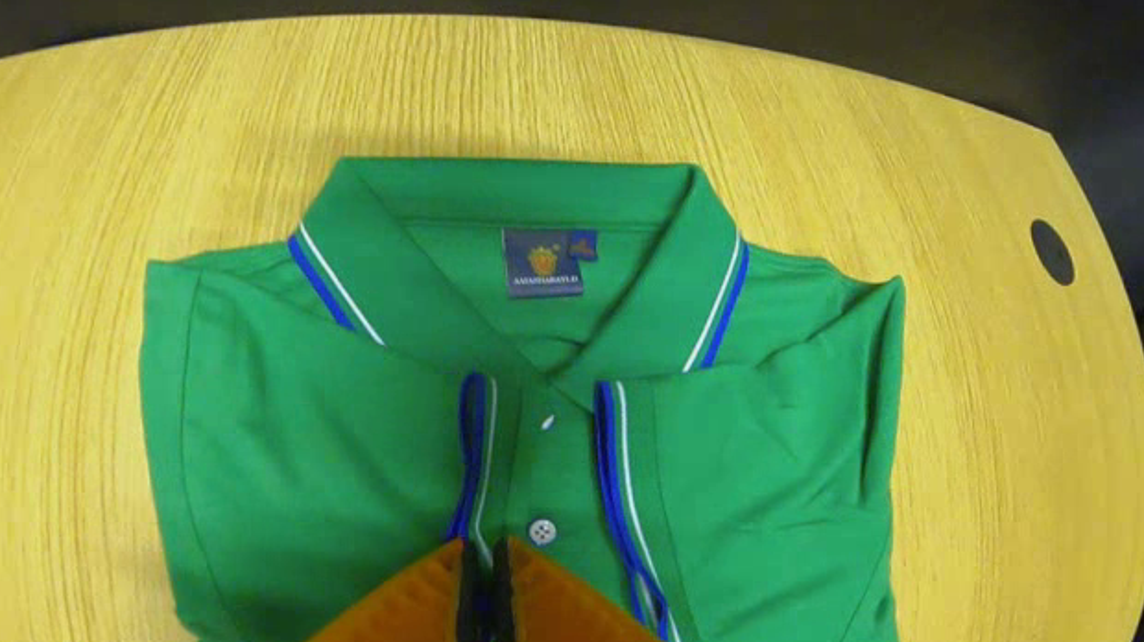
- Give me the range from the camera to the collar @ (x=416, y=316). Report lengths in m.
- Measured from the camera, the collar @ (x=416, y=316) is 0.200 m away.
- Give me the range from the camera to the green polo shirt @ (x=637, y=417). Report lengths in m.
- The estimated depth of the green polo shirt @ (x=637, y=417) from the camera is 0.192 m.
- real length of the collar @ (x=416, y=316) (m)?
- The longest measurement of the collar @ (x=416, y=316) is around 0.150 m.
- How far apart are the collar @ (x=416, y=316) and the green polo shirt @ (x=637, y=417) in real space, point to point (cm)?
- The estimated distance from the green polo shirt @ (x=637, y=417) to the collar @ (x=416, y=316) is 8.5 cm.
